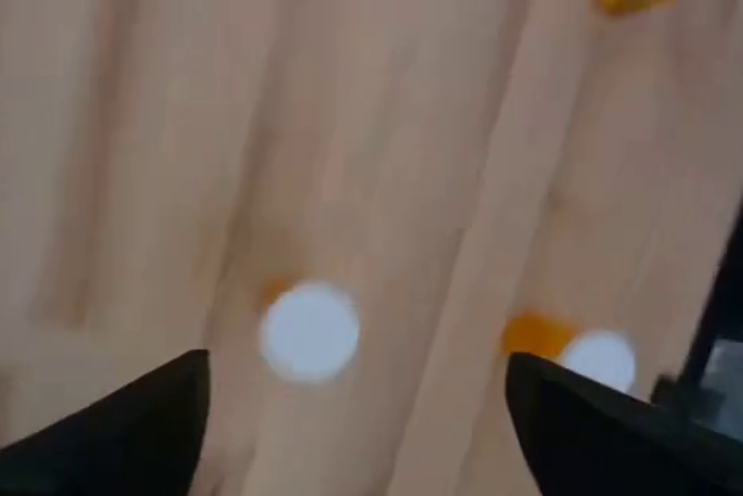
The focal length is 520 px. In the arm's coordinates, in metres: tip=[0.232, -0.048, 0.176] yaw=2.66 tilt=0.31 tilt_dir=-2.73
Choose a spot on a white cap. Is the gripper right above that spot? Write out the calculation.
White cap: at (310, 330)
Going straight down, the gripper lands at: (290, 304)
Gap right in the picture ≈ 0.009 m
Gap up in the picture ≈ -0.012 m
Picture right, in the arm's axes = (cos(yaw), sin(yaw)) = (cos(2.66), sin(2.66)) = (-0.886, 0.463)
Picture up, in the arm's axes = (-sin(yaw), cos(yaw)) = (-0.463, -0.886)
Move = gap right * picture right + gap up * picture up = 0.009 * (-0.886, 0.463) + (-0.012) * (-0.463, -0.886) = (-0.002, 0.015) m
Target = tip + move = (0.232, -0.048) + (-0.002, 0.015) = (0.230, -0.033) m
Distance to move = sqrt((-0.002)^2 + 0.015^2) = 0.015 m
Lined up (within 0.02 m)? 0.015 < 0.02, so yes
